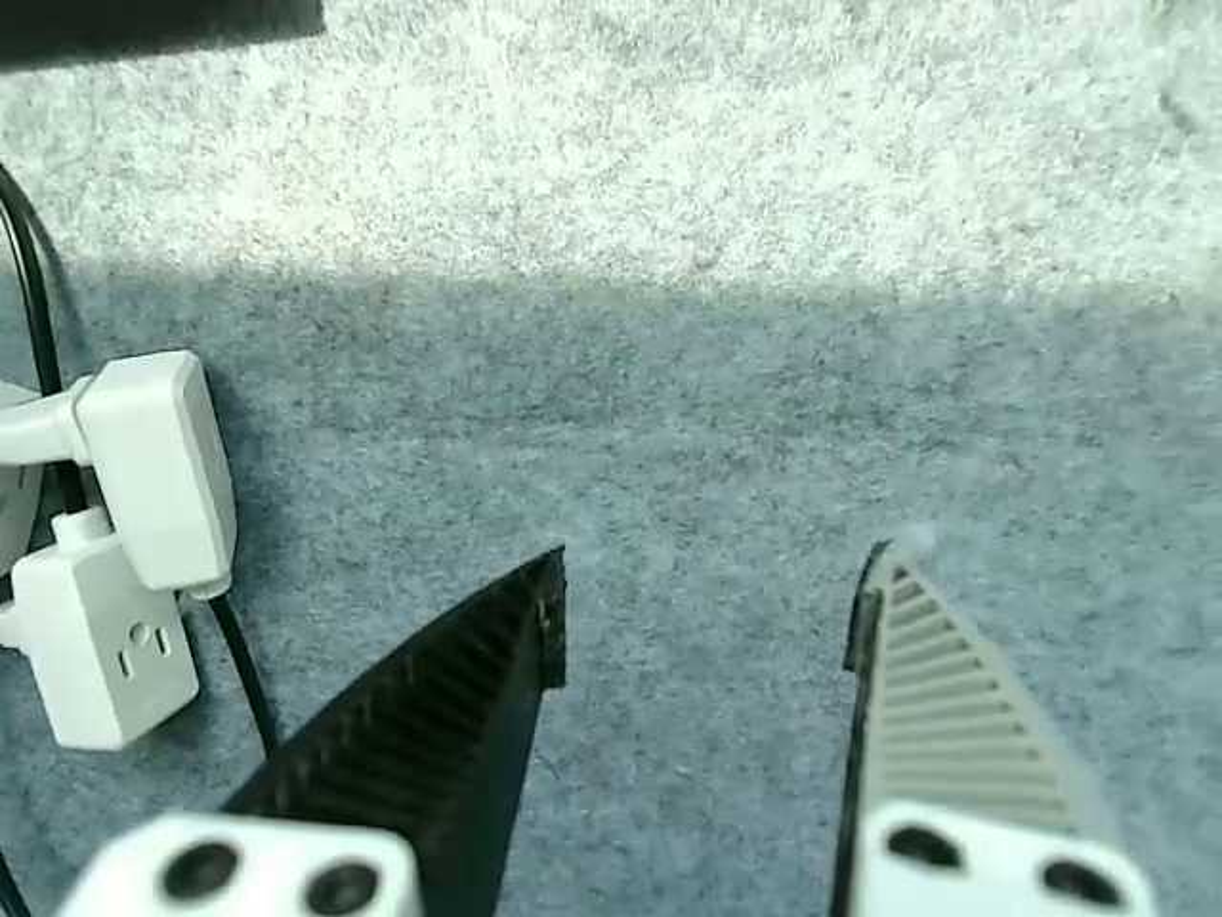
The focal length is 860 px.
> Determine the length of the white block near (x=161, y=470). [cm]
5 cm.
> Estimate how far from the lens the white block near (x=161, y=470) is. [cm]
18 cm.
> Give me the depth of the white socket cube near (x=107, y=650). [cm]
20 cm.
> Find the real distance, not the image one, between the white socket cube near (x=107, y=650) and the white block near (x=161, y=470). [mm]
50 mm.
